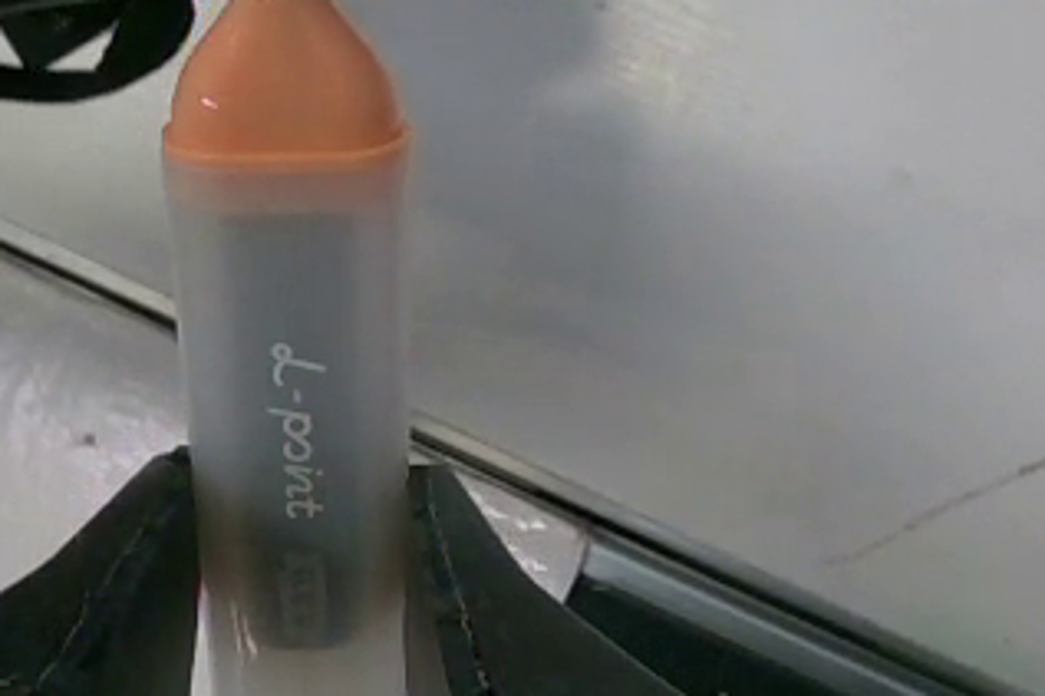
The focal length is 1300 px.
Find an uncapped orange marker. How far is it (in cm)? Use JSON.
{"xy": [288, 265], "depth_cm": 12.0}
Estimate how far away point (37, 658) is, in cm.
8.8
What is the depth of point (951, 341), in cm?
35.7
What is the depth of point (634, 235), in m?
0.387
